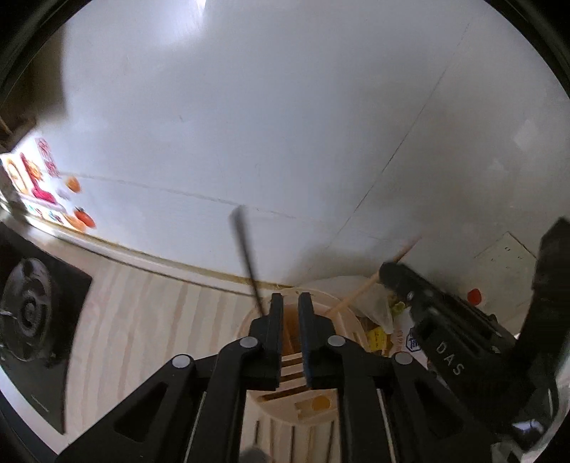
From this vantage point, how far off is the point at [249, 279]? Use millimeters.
353
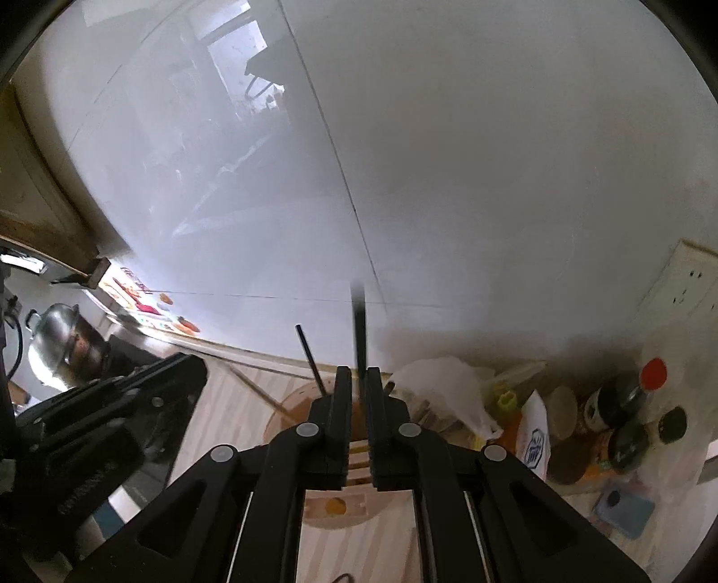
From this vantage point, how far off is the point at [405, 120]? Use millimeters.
141
